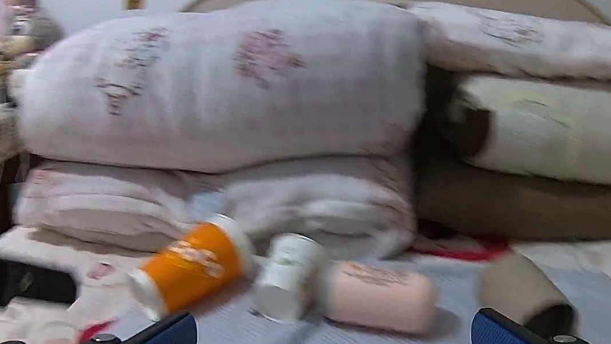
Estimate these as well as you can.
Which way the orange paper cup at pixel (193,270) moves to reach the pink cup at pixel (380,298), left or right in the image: right.
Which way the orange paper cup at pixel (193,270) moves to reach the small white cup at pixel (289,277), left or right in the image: right.
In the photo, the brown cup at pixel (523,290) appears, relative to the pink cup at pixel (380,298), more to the right.
